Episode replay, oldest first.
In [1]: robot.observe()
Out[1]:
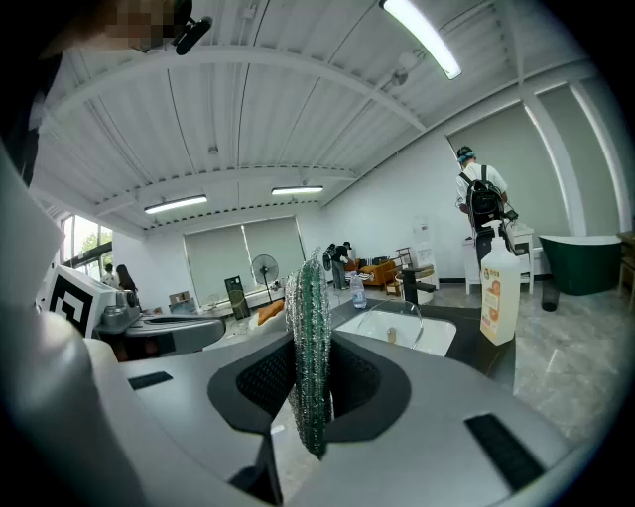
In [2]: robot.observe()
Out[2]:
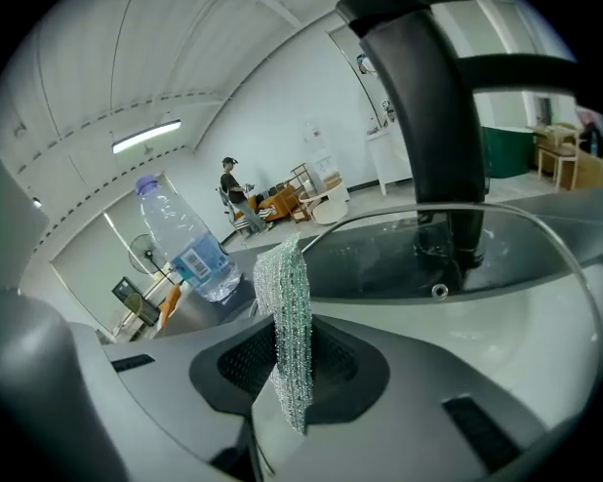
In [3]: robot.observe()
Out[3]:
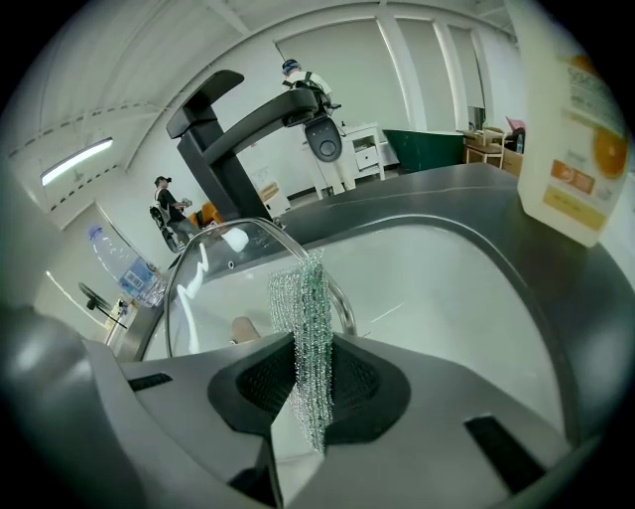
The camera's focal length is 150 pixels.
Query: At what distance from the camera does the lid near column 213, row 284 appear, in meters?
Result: About 0.19 meters
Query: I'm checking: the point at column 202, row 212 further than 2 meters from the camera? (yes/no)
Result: Yes
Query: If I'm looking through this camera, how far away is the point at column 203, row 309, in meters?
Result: About 0.22 meters
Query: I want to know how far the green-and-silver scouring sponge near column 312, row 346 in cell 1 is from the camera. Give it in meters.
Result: About 0.08 meters
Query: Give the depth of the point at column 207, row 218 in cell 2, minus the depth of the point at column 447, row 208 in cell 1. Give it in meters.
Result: 1.34 meters
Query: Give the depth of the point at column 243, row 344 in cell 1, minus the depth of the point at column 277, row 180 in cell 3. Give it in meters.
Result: -2.18 meters
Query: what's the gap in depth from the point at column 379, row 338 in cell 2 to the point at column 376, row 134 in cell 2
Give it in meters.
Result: About 1.31 meters
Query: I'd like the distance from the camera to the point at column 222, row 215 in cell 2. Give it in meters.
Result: About 3.57 meters
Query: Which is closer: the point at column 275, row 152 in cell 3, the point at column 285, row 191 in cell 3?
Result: The point at column 275, row 152 in cell 3
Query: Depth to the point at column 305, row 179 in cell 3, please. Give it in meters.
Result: About 2.26 meters
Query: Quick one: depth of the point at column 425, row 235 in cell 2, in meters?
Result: About 0.09 meters
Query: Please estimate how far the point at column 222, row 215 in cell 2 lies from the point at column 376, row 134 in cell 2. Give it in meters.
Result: About 3.70 meters
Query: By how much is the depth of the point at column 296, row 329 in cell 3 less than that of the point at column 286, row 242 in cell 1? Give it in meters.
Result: 4.22 meters
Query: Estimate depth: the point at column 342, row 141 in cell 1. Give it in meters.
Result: About 2.10 meters
